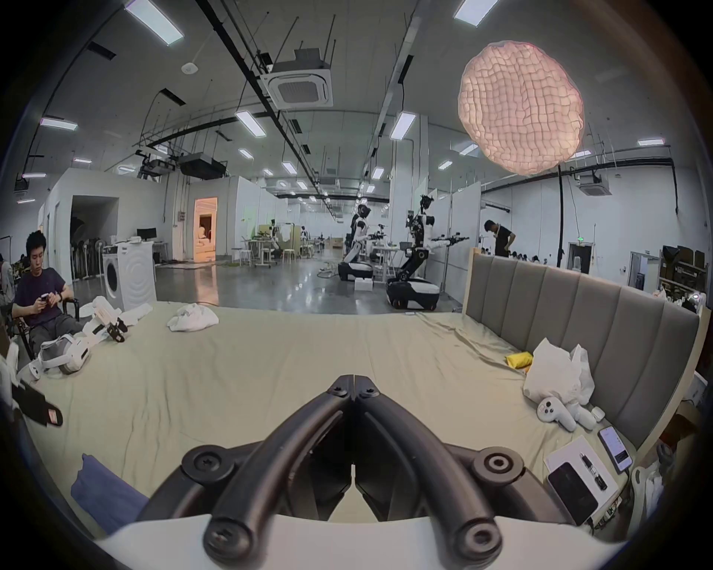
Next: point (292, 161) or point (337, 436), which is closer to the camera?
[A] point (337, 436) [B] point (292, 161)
[A]

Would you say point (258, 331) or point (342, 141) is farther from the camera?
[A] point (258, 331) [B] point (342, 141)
[B]

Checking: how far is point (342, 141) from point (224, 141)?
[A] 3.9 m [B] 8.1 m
[A]

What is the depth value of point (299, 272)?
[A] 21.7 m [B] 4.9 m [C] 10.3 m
[B]

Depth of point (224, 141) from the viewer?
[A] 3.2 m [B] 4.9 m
[B]

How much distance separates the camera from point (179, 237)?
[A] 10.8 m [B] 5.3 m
[B]

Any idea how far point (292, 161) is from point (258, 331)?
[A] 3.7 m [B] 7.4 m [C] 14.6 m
[B]

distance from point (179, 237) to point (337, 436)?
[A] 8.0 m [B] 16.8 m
[A]

